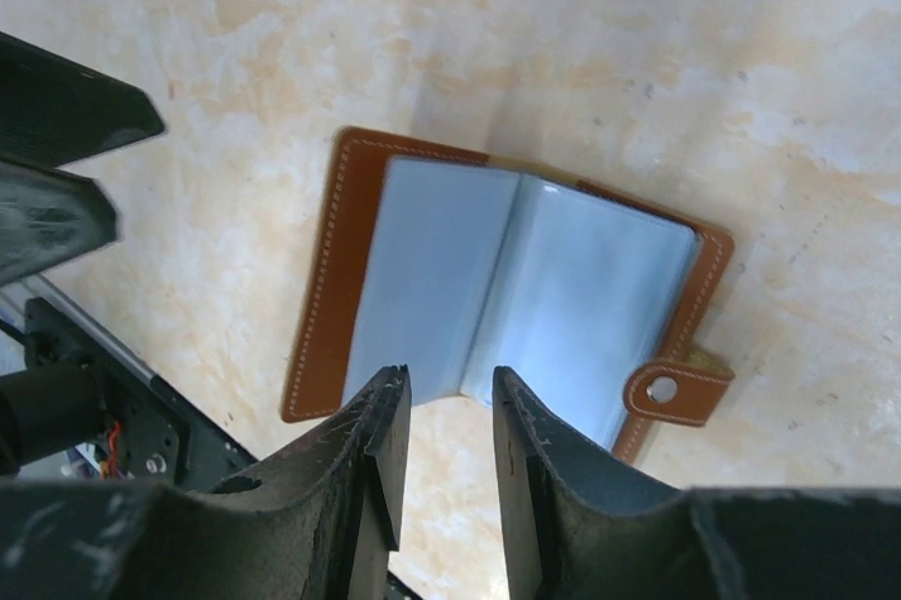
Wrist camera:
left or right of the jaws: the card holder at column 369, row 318 From what I can see, left.
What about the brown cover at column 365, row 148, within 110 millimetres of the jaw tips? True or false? true
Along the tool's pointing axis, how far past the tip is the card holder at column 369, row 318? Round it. Still 3 centimetres.
